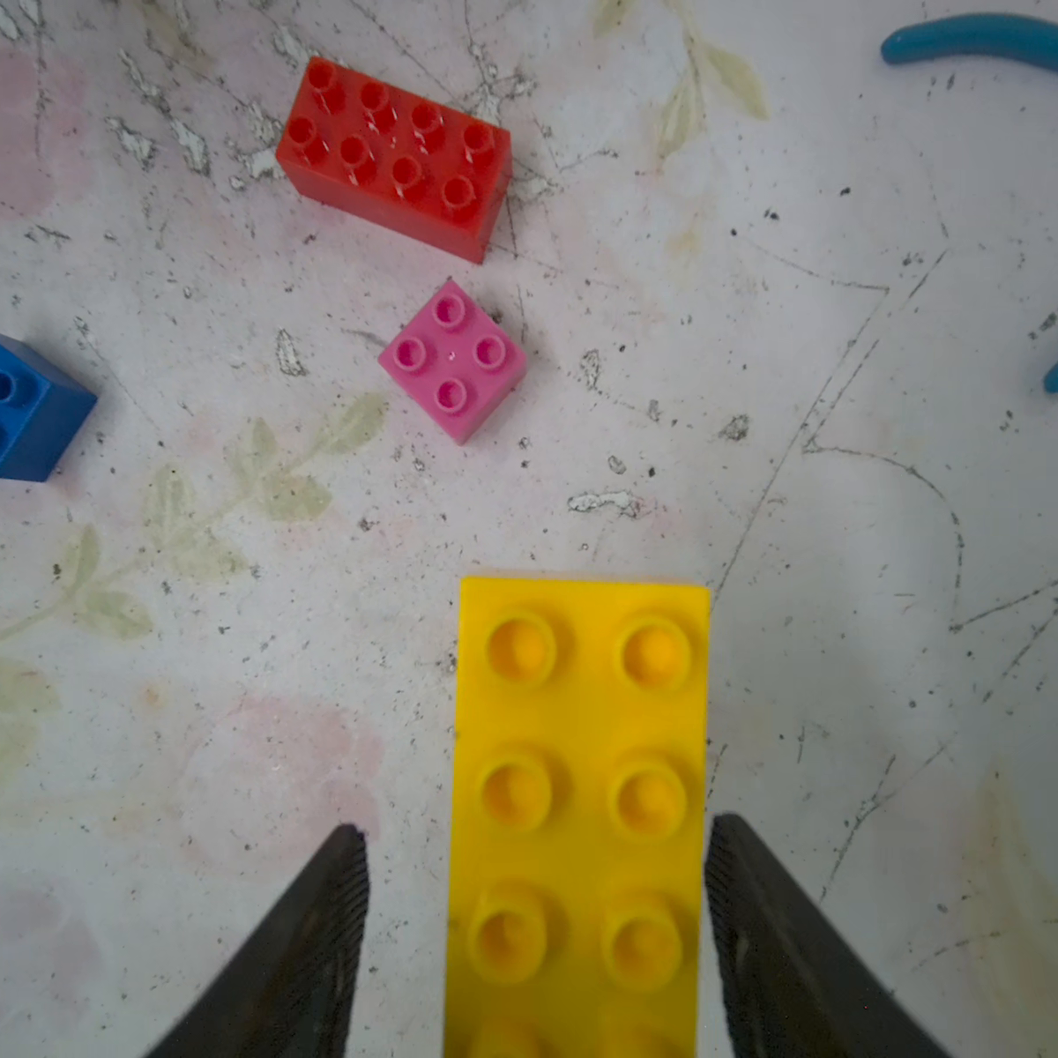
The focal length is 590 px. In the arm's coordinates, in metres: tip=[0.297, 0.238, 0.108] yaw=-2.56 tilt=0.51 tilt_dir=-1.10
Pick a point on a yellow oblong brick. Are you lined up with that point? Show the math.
Yellow oblong brick: pixel (577, 806)
Spot straight below the gripper: (534, 855)
Gap right in the image ≈ 0.004 m
Gap up in the image ≈ 0.017 m
Image right, in the arm's axes = (cos(yaw), sin(yaw)) = (cos(-2.56), sin(-2.56)) = (-0.836, -0.549)
Image up, in the arm's axes = (-sin(yaw), cos(yaw)) = (0.549, -0.836)
Move = gap right * image right + gap up * image up = 0.004 * (-0.836, -0.549) + 0.017 * (0.549, -0.836) = (0.006, -0.016) m
New position = tip + move = (0.297, 0.238) + (0.006, -0.016) = (0.303, 0.222) m
Distance to move = sqrt(0.006^2 + (-0.016)^2) = 0.017 m
Lined up (within 0.02 m)? 0.017 < 0.02, so yes
